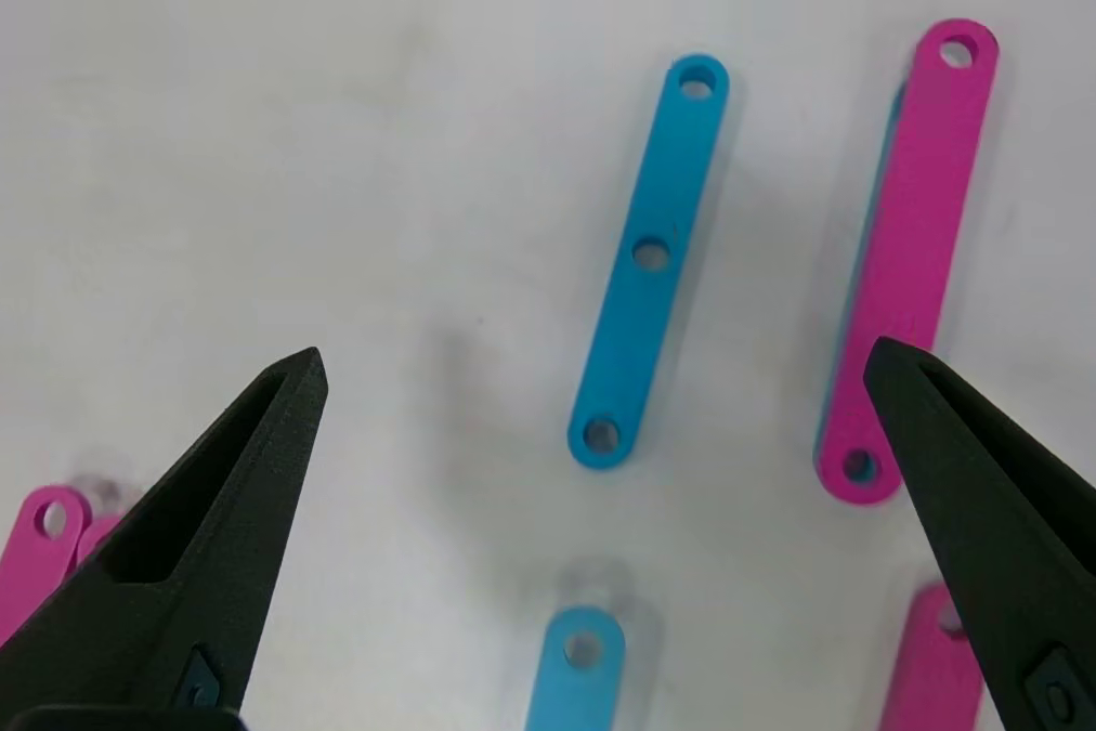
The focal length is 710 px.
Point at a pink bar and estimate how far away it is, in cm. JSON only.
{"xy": [903, 274], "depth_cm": 17.5}
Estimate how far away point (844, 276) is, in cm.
18.9
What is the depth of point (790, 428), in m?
0.184
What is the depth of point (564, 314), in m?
0.194
